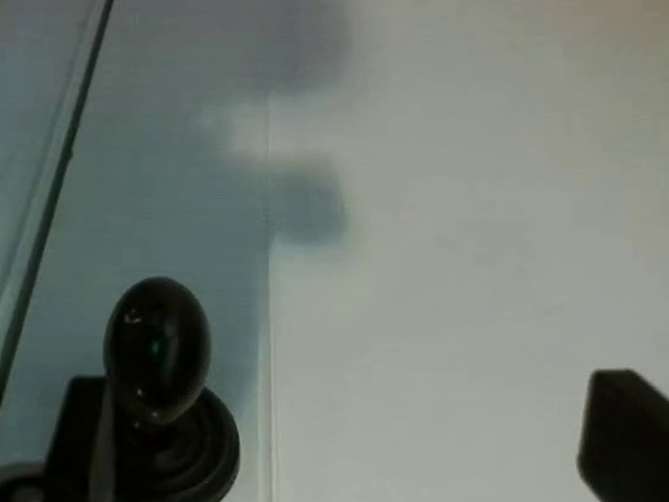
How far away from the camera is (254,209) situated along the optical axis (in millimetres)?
426

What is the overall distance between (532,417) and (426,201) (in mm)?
135

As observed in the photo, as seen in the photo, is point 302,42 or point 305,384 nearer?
point 305,384

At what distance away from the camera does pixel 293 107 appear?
0.50m

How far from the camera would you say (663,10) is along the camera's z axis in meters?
0.72

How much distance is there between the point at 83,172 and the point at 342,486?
200 millimetres

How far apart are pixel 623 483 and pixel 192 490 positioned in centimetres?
17.0

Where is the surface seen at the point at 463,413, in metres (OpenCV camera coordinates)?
(0.050, 0.066, 0.364)

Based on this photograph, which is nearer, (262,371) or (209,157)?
(262,371)

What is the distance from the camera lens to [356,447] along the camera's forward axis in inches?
13.29

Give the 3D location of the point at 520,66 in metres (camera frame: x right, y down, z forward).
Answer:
(0.115, -0.117, 0.598)

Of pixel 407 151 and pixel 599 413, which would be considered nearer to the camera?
pixel 599 413

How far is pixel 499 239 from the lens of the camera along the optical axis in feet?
1.49

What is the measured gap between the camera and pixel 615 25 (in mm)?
681

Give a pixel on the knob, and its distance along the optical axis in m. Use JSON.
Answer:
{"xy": [157, 350], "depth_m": 0.263}

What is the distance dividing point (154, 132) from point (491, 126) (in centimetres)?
19.8

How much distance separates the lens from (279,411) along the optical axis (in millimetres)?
340

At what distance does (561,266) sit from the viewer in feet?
1.48
